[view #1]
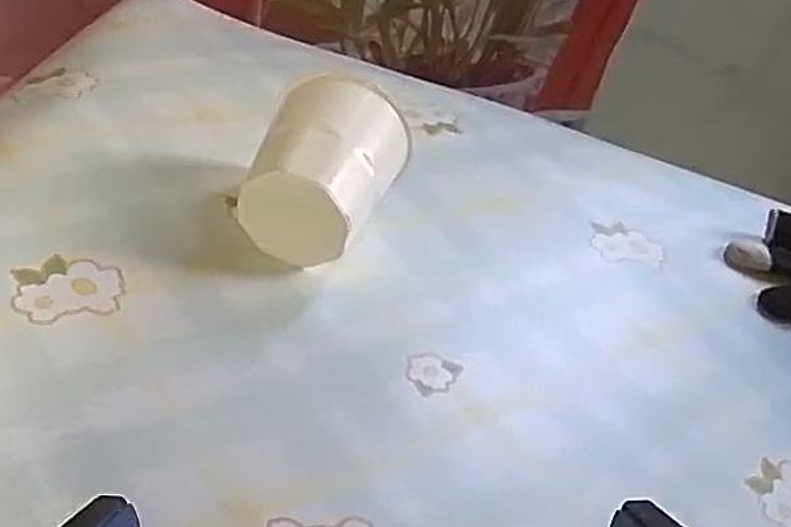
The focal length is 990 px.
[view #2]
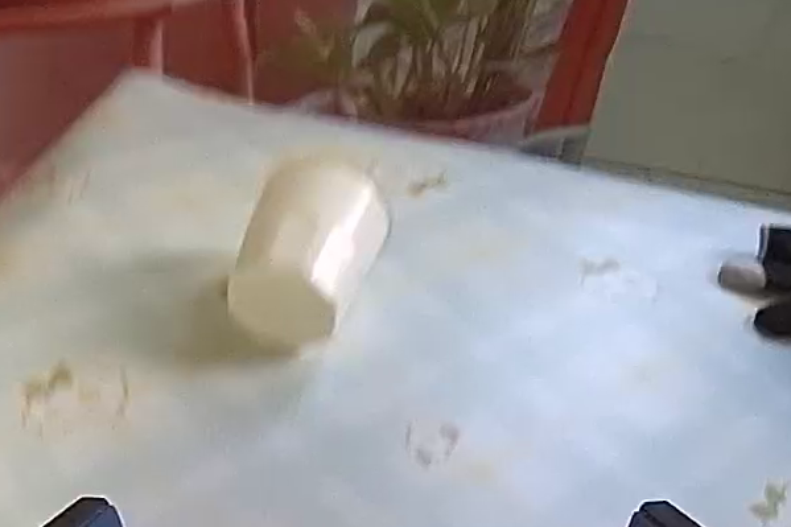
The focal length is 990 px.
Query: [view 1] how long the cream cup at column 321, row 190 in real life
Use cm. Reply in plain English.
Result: 8.3 centimeters, roughly.
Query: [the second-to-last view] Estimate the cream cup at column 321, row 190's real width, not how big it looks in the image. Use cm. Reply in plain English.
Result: Roughly 5.3 centimeters.
